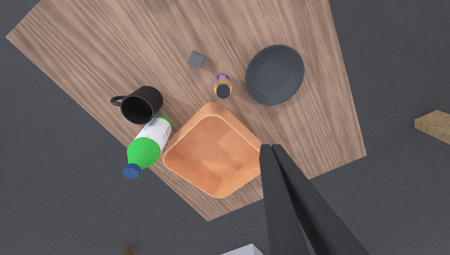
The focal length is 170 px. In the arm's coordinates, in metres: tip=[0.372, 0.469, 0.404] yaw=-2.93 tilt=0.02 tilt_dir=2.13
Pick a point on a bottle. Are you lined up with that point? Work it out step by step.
Bottle: pixel (222, 85)
Spot straight below the gripper: (231, 64)
Gap right in the picture ≈ -0.025 m
Gap up in the picture ≈ -0.028 m
Picture right, in the arm's axes = (cos(yaw), sin(yaw)) = (cos(-2.93), sin(-2.93)) = (-0.978, -0.210)
Picture up, in the arm's axes = (-sin(yaw), cos(yaw)) = (0.210, -0.978)
Move = gap right × picture right + gap up × picture up = -0.025 × (-0.978, -0.210) + (-0.028) × (0.210, -0.978) = (0.019, 0.033) m
Target = tip + move = (0.372, 0.469) + (0.019, 0.033) = (0.391, 0.502) m
Length of the move = √(0.019² + 0.033²) = 0.038 m
Lined up (within 0.02 m)? 0.038 ≥ 0.02, so no
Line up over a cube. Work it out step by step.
Cube: pixel (196, 59)
Spot straight below the gripper: (231, 64)
Gap right in the picture ≈ -0.086 m
Gap up in the picture ≈ 0.013 m
Picture right, in the arm's axes = (cos(yaw), sin(yaw)) = (cos(-2.93), sin(-2.93)) = (-0.978, -0.210)
Picture up, in the arm's axes = (-sin(yaw), cos(yaw)) = (0.210, -0.978)
Move = gap right × picture right + gap up × picture up = -0.086 × (-0.978, -0.210) + 0.013 × (0.210, -0.978) = (0.087, 0.005) m
Target = tip + move = (0.372, 0.469) + (0.087, 0.005) = (0.459, 0.474) m
Length of the move = √(0.087² + 0.005²) = 0.087 m
Lined up before moving (within 0.02 m)? 0.087 ≥ 0.02, so no
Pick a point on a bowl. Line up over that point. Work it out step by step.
Bowl: pixel (274, 74)
Spot straight below the gripper: (231, 64)
Gap right in the picture ≈ 0.113 m
Gap up in the picture ≈ -0.024 m
Picture right, in the arm's axes = (cos(yaw), sin(yaw)) = (cos(-2.93), sin(-2.93)) = (-0.978, -0.210)
Picture up, in the arm's axes = (-sin(yaw), cos(yaw)) = (0.210, -0.978)
Move = gap right × picture right + gap up × picture up = 0.113 × (-0.978, -0.210) + (-0.024) × (0.210, -0.978) = (-0.116, 0.000) m
Target = tip + move = (0.372, 0.469) + (-0.116, 0.000) = (0.256, 0.469) m
Length of the move = √((-0.116)² + 0.000²) = 0.116 m
Lined up before moving (within 0.02 m)? 0.116 ≥ 0.02, so no
